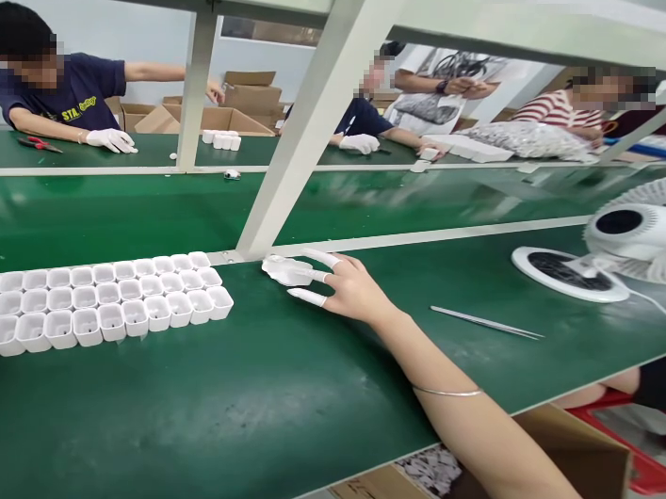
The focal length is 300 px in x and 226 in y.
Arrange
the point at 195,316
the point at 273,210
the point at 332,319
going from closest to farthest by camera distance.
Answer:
the point at 195,316, the point at 273,210, the point at 332,319

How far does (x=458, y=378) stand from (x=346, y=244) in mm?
288

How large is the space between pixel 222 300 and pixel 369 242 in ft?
1.111

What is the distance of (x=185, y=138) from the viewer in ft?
2.131

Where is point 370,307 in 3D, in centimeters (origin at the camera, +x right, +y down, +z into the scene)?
(4.2, 9.6, 42.7)

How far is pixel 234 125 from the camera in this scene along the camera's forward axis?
152.2 centimetres

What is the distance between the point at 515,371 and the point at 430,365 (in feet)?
0.614

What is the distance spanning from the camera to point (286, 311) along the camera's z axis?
45.3 centimetres

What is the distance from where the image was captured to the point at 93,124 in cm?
85.9

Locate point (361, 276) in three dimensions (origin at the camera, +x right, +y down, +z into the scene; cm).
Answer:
(3.4, 4.8, 45.8)

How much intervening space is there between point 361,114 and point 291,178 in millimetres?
1366

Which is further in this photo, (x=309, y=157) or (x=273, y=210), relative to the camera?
(x=273, y=210)

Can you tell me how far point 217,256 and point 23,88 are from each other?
89.5 cm

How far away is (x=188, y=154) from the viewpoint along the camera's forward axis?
0.686 meters

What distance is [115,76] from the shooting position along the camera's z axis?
2.777 ft

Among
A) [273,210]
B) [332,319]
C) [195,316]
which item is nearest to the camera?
[195,316]

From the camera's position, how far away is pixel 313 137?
356mm

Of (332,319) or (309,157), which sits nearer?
(309,157)

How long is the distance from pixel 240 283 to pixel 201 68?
574 mm

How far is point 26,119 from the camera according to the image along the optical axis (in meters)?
0.607

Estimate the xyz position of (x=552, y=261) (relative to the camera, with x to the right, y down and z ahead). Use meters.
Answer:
(0.408, 0.036, 0.860)

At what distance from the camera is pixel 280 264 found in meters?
0.478
